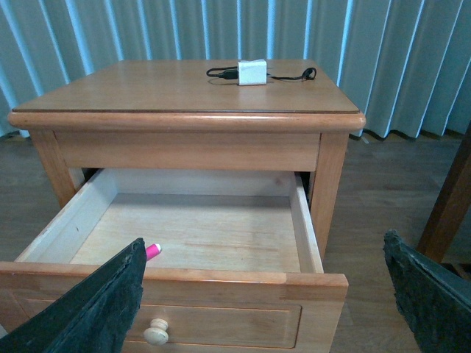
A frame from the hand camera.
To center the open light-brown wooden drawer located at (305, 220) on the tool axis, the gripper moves 8.1 cm right and 16.7 cm down.
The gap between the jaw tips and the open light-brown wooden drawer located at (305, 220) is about 29.5 cm.
